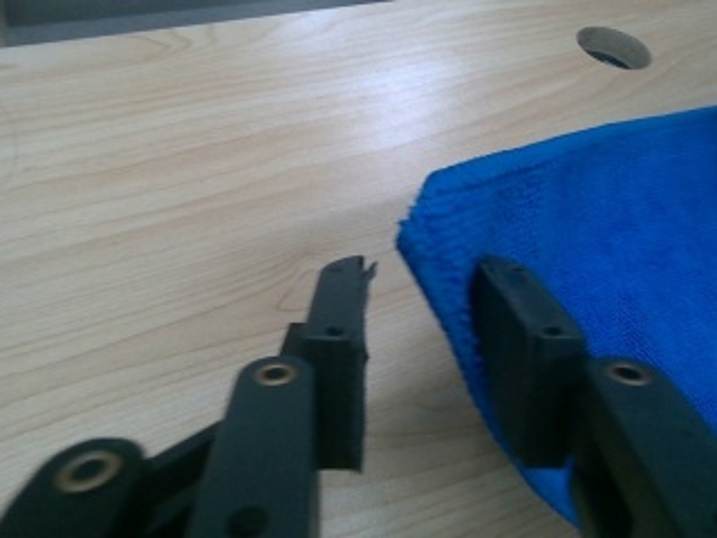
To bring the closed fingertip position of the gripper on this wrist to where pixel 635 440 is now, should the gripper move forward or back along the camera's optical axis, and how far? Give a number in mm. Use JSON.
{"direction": "back", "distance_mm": 56}

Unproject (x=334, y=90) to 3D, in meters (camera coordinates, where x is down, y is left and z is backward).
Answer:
(-0.090, 0.012, -0.247)

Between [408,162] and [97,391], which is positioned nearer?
[97,391]

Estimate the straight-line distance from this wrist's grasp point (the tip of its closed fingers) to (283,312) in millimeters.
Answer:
69

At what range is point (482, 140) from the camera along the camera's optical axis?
0.237 m

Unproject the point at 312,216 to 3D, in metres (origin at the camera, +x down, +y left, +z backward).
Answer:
(-0.021, 0.018, -0.197)

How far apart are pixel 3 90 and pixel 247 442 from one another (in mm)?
240

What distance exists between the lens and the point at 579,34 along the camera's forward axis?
1.022 ft

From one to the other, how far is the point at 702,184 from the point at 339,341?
0.708 ft

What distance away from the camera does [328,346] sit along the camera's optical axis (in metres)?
0.076

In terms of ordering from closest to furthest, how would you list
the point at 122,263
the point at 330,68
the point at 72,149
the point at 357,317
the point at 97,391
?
the point at 357,317
the point at 97,391
the point at 122,263
the point at 72,149
the point at 330,68

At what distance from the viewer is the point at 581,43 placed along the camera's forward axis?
306 millimetres

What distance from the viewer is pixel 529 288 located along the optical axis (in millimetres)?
89

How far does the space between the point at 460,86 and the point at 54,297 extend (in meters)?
0.214

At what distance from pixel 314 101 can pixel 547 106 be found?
0.125 metres

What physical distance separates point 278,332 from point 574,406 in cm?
10.9

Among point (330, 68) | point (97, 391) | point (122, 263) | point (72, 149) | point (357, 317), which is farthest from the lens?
point (330, 68)

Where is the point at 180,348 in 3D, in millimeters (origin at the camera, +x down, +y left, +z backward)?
(26, 58, -159)

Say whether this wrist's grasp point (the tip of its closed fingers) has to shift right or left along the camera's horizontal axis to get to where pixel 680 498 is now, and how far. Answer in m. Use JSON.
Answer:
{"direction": "right", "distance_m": 0.021}

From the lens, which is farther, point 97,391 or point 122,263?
point 122,263

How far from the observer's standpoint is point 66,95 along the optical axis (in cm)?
22.3

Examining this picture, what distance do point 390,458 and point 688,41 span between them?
0.351 meters

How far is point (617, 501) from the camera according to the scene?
64mm

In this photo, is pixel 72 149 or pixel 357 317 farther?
pixel 72 149

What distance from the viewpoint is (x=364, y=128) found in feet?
0.762

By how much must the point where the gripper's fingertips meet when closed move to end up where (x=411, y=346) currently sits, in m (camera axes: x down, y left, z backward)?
(0.019, -0.006, -0.054)

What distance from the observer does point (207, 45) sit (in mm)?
257
